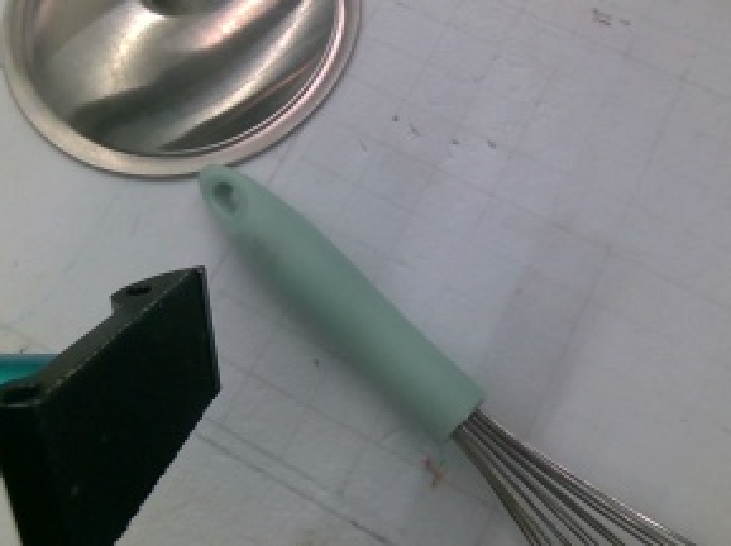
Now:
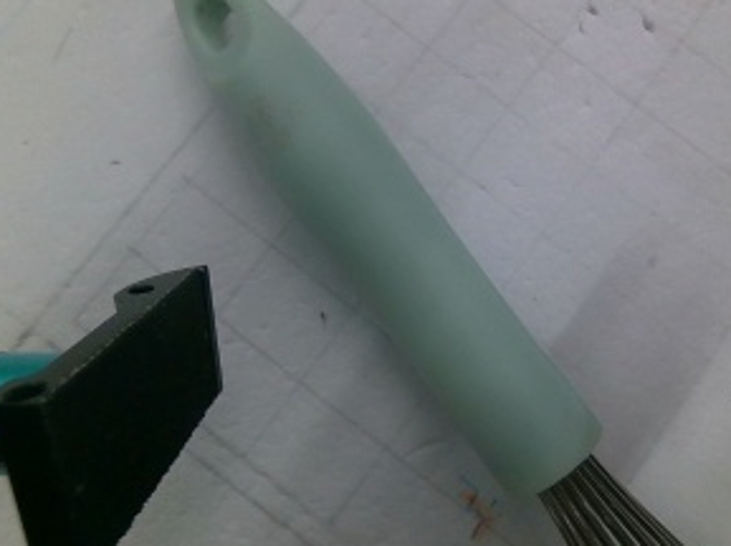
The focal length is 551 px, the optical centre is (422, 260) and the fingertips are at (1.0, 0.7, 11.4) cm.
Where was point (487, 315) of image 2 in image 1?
[408, 340]
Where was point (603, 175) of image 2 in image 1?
[478, 243]
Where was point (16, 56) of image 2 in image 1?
[109, 236]
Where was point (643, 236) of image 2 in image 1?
[511, 276]
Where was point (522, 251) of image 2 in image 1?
[435, 300]
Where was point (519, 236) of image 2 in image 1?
[431, 290]
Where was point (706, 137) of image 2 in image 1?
[540, 207]
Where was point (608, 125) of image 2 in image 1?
[476, 211]
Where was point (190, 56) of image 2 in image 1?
[213, 219]
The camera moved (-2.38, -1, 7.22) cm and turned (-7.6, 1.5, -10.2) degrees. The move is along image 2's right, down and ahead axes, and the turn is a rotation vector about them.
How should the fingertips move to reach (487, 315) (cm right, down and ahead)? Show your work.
In image 1: (408, 340)
Lens distortion: small
Corrected for the turn = (408, 340) rotated by (7.6, -1.5, 10.2) degrees = (386, 262)
Disparity in x = 386 - 487 = -101 px
Pixels from centre = 386 - 422 = -36 px
Depth = (focal length × move right - pixels from centre × move ahead) / disparity = (551 × (-2.38) - (-36) × 7.22) / (-101) = (-1311.38 - (-259.92)) / (-101) = -1051.46 / (-101) = 10.4 cm
Right of the camera = (x - centre x) × depth / focal length = (487 - 422) × 10.4 / 551 = 1.2 cm
Down from the camera = (y - centre y) × depth / focal length = (315 - 260) × 10.4 / 551 = 1.0 cm
Offset = (right, down, depth) - fingertips = (1.2, 1.0, 10.4) - (1.0, 0.7, 11.4) = (0.2, 0.3, -1.0) cm
Is that point where the fingertips would close? yes
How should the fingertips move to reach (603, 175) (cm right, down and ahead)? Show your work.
In image 1: (478, 243)
Lens distortion: small
Corrected for the turn = (478, 243) rotated by (7.6, -1.5, 10.2) degrees = (473, 179)
Disparity in x = 473 - 603 = -130 px
Pixels from centre = 473 - 422 = 51 px
Depth = (focal length × move right - pixels from centre × move ahead) / disparity = (551 × (-2.38) - 51 × 7.22) / (-130) = (-1311.38 - 368.22) / (-130) = -1679.6 / (-130) = 12.9 cm
Right of the camera = (x - centre x) × depth / focal length = (603 - 422) × 12.9 / 551 = 4.2 cm
Down from the camera = (y - centre y) × depth / focal length = (175 - 260) × 12.9 / 551 = -2.0 cm
Offset = (right, down, depth) - fingertips = (4.2, -2.0, 12.9) - (1.0, 0.7, 11.4) = (3.2, -2.7, 1.5) cm
Is that point where the fingertips would close? no
